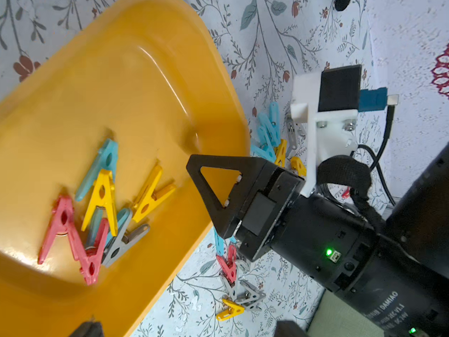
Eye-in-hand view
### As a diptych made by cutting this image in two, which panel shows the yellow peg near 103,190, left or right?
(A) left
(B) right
A

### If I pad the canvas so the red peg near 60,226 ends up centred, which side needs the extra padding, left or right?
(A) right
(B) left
B

